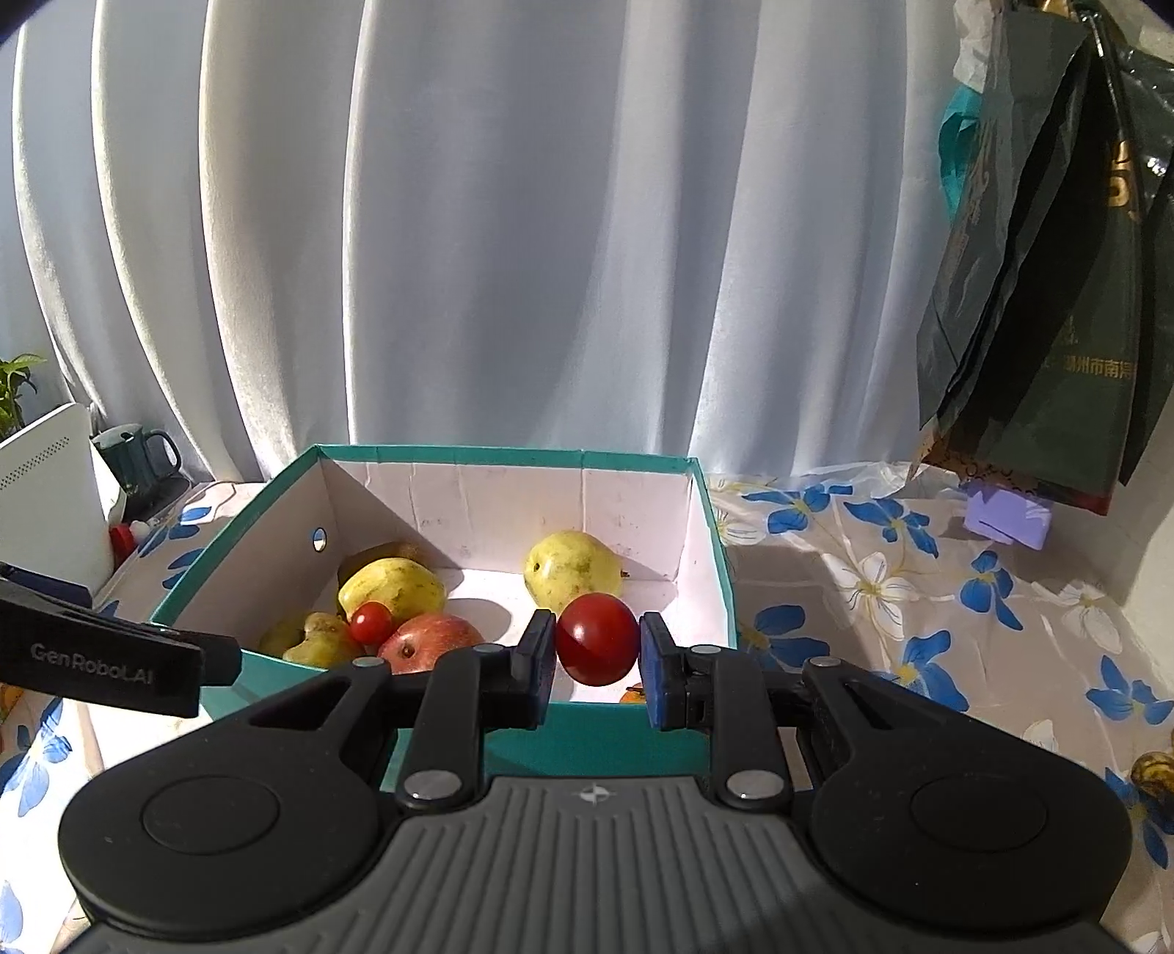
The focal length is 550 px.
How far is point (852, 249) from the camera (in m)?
0.43
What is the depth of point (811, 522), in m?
0.49
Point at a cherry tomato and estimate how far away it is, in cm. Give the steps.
Position in the image: (596, 634)
Endpoints: (597, 593), (597, 685)
Size in the image = 685 - 593 = 92 px
Actual size: about 2.4 cm
Distance from the camera = focal length * actual size / size in the image = 550 * 2.4 / 92 = 14.3 cm
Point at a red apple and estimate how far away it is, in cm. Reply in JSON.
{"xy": [425, 637], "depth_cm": 28.6}
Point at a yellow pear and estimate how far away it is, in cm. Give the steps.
Position in the image: (569, 564)
Endpoints: (525, 583), (615, 554)
Size in the image = sqrt((615 - 525)^2 + (583 - 554)^2) = 95 px
Actual size: about 6.4 cm
Distance from the camera = focal length * actual size / size in the image = 550 * 6.4 / 95 = 37.1 cm
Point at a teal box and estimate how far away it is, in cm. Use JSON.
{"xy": [475, 508], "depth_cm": 39.7}
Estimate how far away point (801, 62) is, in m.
0.34
